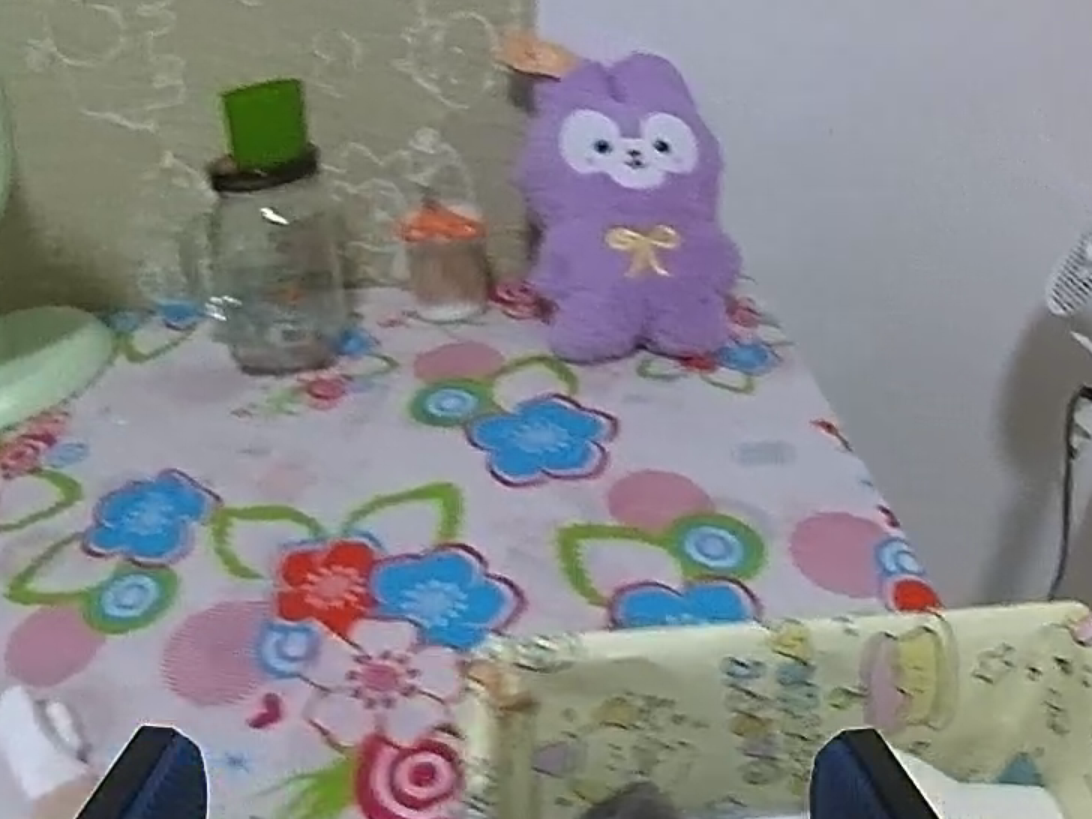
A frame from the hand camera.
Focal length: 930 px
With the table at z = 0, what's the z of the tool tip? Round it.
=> I'd estimate 0.17 m.
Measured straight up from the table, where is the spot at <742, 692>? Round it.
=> It's 0.08 m up.
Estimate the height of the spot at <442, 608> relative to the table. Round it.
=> It's 0.00 m up.
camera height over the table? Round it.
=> The camera is at 0.28 m.
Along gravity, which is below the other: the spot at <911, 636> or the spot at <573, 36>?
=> It's the spot at <911, 636>.
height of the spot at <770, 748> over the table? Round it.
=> It's 0.06 m up.
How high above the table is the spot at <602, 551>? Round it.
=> It's 0.00 m up.
